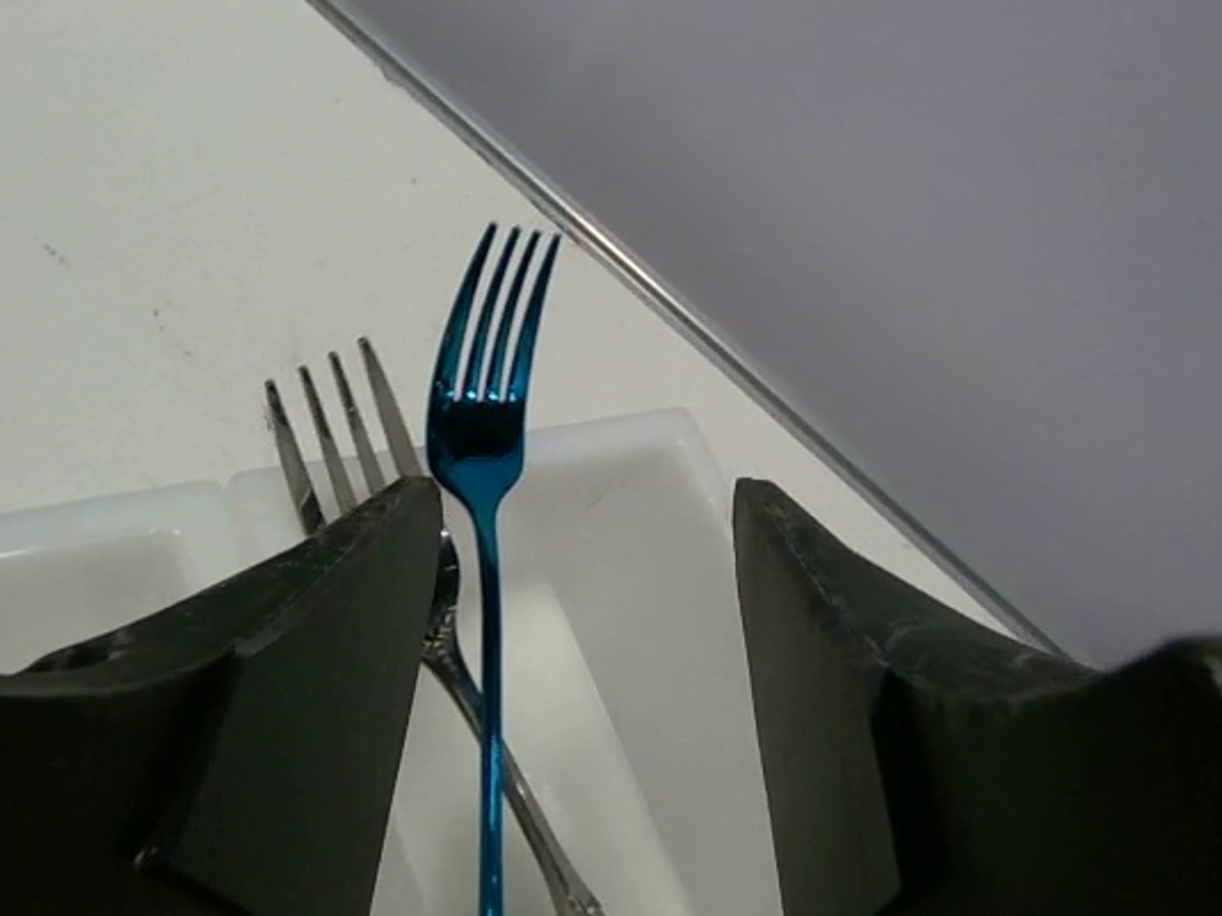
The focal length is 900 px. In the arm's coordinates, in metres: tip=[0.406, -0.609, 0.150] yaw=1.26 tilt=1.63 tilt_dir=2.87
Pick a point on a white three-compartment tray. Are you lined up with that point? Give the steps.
White three-compartment tray: pixel (629, 718)
Going straight down, the gripper lands at: (448, 647)
Gap right in the picture ≈ 0.071 m
Gap up in the picture ≈ 0.019 m (as if seen from straight overhead; perspective puts the point's pixel below the landing spot)
Picture right, in the arm's axes = (cos(yaw), sin(yaw)) = (cos(1.26), sin(1.26)) = (0.306, 0.952)
Picture up, in the arm's axes = (-sin(yaw), cos(yaw)) = (-0.952, 0.306)
Move = gap right · picture right + gap up · picture up = 0.071 · (0.306, 0.952) + 0.019 · (-0.952, 0.306) = (0.004, 0.073) m
Target = tip + move = (0.406, -0.609) + (0.004, 0.073) = (0.410, -0.536) m
Distance to move = √(0.004² + 0.073²) = 0.073 m
Lined up (within 0.02 m)? 0.073 ≥ 0.02, so no
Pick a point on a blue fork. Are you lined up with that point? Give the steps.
Blue fork: pixel (478, 398)
Going straight down, the gripper lands at: (448, 647)
Gap right in the picture ≈ -0.013 m (as if seen from straight overhead; perspective puts the point's pixel right of the landing spot)
Gap up in the picture ≈ 0.039 m
Picture right, in the arm's axes = (cos(yaw), sin(yaw)) = (cos(1.26), sin(1.26)) = (0.306, 0.952)
Picture up, in the arm's axes = (-sin(yaw), cos(yaw)) = (-0.952, 0.306)
Move = gap right · picture right + gap up · picture up = -0.013 · (0.306, 0.952) + 0.039 · (-0.952, 0.306) = (-0.041, 0.000) m
Target = tip + move = (0.406, -0.609) + (-0.041, 0.000) = (0.365, -0.609) m
Distance to move = √((-0.041)² + 0.000²) = 0.041 m
Lined up (within 0.02 m)? 0.041 ≥ 0.02, so no
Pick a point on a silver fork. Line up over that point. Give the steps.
Silver fork: pixel (553, 862)
Going straight down, the gripper lands at: (448, 647)
Gap right in the picture ≈ 0.050 m
Gap up in the picture ≈ -0.024 m
Picture right, in the arm's axes = (cos(yaw), sin(yaw)) = (cos(1.26), sin(1.26)) = (0.306, 0.952)
Picture up, in the arm's axes = (-sin(yaw), cos(yaw)) = (-0.952, 0.306)
Move = gap right · picture right + gap up · picture up = 0.050 · (0.306, 0.952) + (-0.024) · (-0.952, 0.306) = (0.038, 0.040) m
Target = tip + move = (0.406, -0.609) + (0.038, 0.040) = (0.444, -0.569) m
Distance to move = √(0.038² + 0.040²) = 0.055 m
Lined up before moving (within 0.02 m)? 0.055 ≥ 0.02, so no
